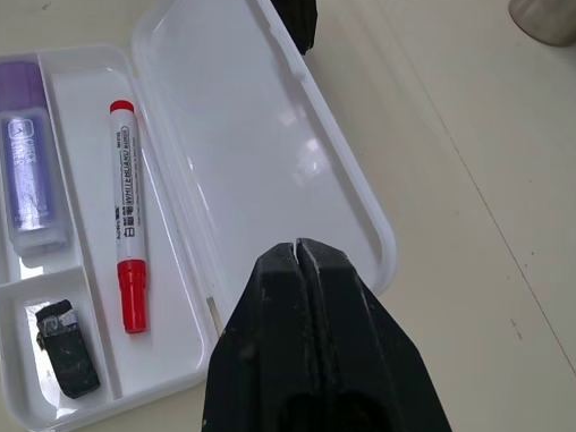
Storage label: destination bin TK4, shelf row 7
### Of the spot located at (x=27, y=154) and the small black block located at (x=65, y=349), which sits deeper in the scene?
spot located at (x=27, y=154)

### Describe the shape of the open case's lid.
It is a shallow rectangle with rounded corners.

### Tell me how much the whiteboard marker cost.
Can't tell from the photo.

### From this vantage point, how far off is the surface at (x=490, y=263)? Use cm. Leave out the unit.
28.6

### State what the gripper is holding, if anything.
The gripper's jaws are closed and don't appear to be holding anything.

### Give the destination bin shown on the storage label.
Bin TK4

